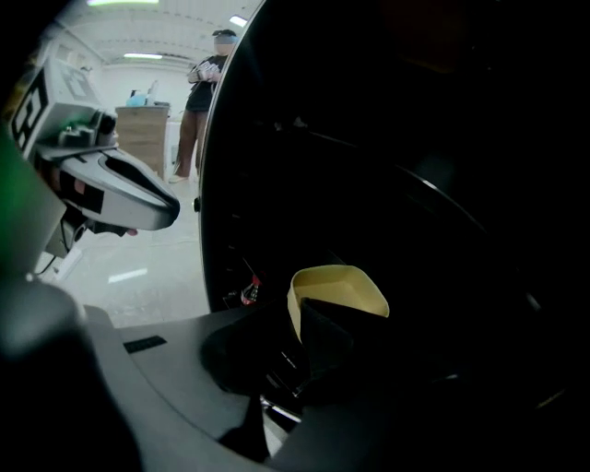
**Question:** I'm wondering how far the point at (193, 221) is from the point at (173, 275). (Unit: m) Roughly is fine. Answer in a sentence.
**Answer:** I get 0.44m.

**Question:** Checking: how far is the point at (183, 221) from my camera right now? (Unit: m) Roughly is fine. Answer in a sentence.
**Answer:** That's 0.81m.

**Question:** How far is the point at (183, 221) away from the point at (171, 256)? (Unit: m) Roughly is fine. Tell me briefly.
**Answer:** roughly 0.32m

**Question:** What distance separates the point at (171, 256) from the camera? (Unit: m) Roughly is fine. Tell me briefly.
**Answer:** 0.59m or so.

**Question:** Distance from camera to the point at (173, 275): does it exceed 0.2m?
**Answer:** yes

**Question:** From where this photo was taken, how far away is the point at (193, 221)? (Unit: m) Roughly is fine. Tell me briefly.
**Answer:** Looks like 0.85m.

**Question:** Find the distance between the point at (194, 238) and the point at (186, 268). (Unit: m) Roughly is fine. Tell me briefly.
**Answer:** About 0.23m, straight-line.

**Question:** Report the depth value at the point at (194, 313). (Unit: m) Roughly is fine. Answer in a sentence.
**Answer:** I'd estimate 0.46m.

